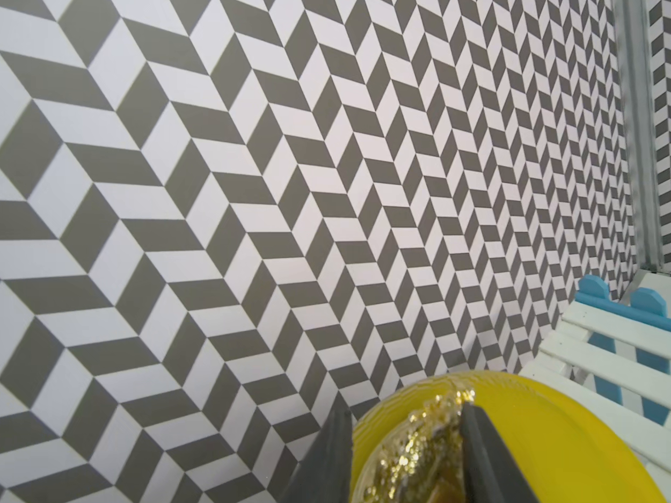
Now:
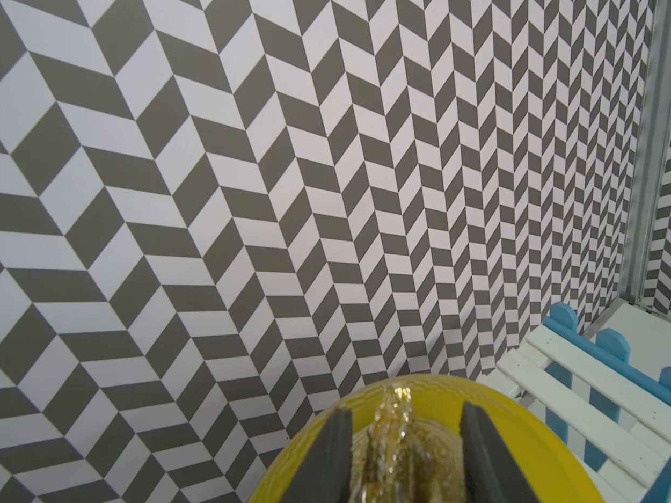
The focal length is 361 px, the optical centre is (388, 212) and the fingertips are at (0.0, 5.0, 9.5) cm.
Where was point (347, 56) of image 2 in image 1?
[341, 89]
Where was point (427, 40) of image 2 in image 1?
[410, 61]
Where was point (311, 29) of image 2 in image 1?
[305, 72]
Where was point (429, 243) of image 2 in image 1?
[447, 250]
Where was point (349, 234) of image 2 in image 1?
[371, 255]
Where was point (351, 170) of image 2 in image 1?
[363, 194]
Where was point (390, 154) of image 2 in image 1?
[396, 172]
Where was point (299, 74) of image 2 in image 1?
[302, 115]
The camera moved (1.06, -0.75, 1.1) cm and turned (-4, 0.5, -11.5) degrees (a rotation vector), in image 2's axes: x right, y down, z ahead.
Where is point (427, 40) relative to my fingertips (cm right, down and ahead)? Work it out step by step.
Same point in image 1: (410, 61)
Lens distortion: small, but non-square pixels can throw off triangulation
Depth by eye ≈ 27.8 cm
Right of the camera ≈ 3.0 cm
Down from the camera ≈ -12.5 cm
From the fingertips = (right, down, depth) − fingertips = (3.0, -12.5, 27.8) − (0.0, 5.0, 9.5) = (3.0, -17.5, 18.3) cm
Between the fingers? no
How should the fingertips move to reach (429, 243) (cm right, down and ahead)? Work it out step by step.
Same point in image 1: (447, 250)
Lens distortion: small
Corrected for the turn = (447, 250) rotated by (4, -0.5, 11.5) degrees = (437, 235)
Disparity in x = 437 − 429 = 8 px, too small to triangulate
Depth by eye ≈ 34.0 cm
Right of the camera ≈ 3.8 cm
Down from the camera ≈ 2.7 cm
From the fingertips = (right, down, depth) − fingertips = (3.8, 2.7, 34.0) − (0.0, 5.0, 9.5) = (3.8, -2.3, 24.5) cm
Between the fingers? no
